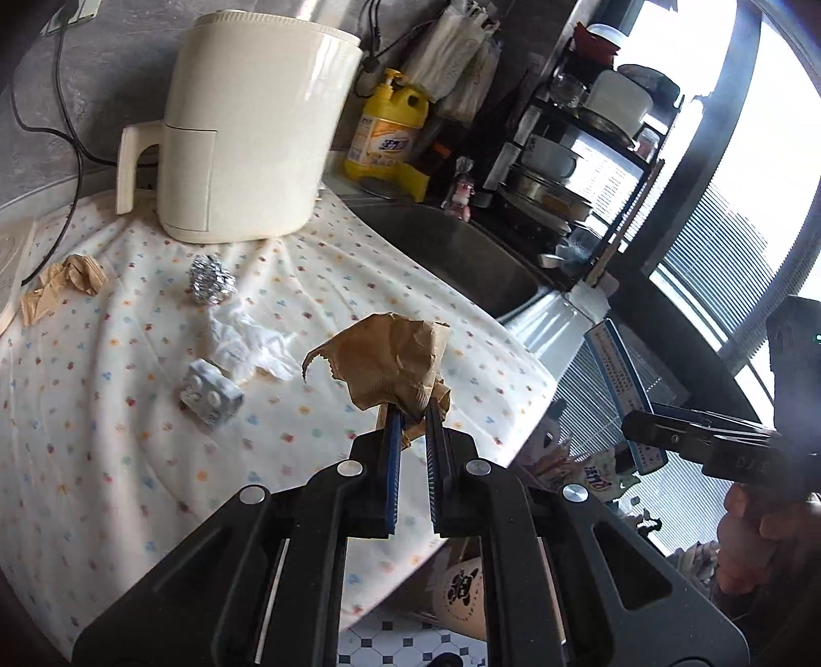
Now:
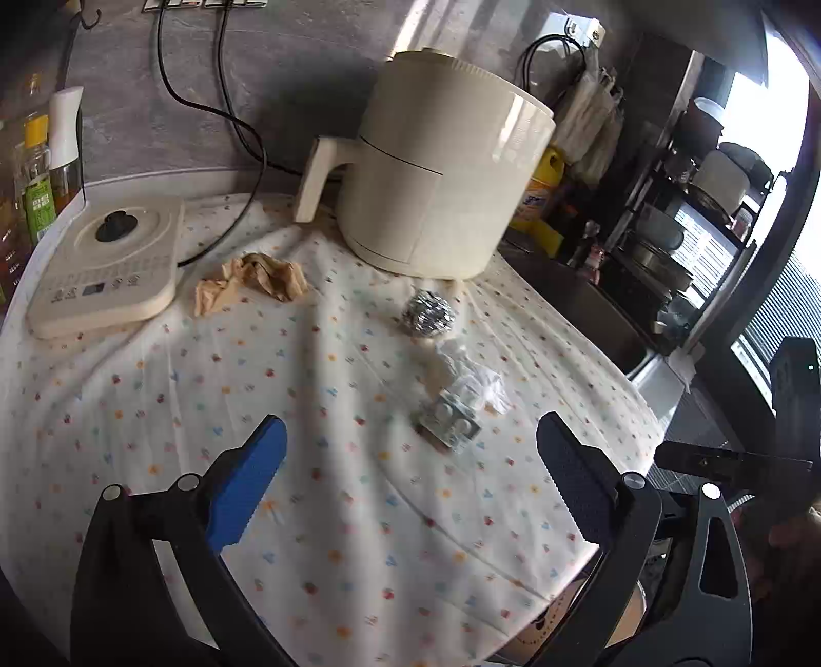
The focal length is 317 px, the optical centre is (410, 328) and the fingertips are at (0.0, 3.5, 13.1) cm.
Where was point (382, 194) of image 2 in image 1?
[171, 167]
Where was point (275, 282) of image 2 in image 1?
[85, 279]
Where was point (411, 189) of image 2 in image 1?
[190, 154]
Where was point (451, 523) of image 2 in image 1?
[205, 508]
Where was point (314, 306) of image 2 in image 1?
[111, 294]
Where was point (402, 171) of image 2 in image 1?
[180, 139]
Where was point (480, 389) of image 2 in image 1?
[245, 354]
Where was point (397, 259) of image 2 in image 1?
[196, 229]
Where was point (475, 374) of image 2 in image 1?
[244, 337]
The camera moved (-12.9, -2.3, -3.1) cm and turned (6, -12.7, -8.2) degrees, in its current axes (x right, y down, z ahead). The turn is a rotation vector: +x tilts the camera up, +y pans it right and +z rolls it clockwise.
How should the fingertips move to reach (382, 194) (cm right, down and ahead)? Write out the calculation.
Same point in image 1: (171, 167)
Lens distortion: too large to triangulate
Estimated depth ≈ 30.5 cm
Right of the camera ≈ -2.9 cm
Down from the camera ≈ -13.9 cm
Offset = (right, down, depth) - fingertips = (-2.9, -13.9, 30.5) - (0.0, 3.5, 13.1) = (-2.9, -17.4, 17.4) cm
Between the fingers? no
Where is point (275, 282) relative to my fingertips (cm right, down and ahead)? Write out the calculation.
Same point in image 1: (85, 279)
Lens distortion: too large to triangulate
Estimated depth ≈ 27.4 cm
Right of the camera ≈ -12.6 cm
Down from the camera ≈ -4.3 cm
Offset = (right, down, depth) - fingertips = (-12.6, -4.3, 27.4) - (0.0, 3.5, 13.1) = (-12.6, -7.8, 14.3) cm
Between the fingers? no
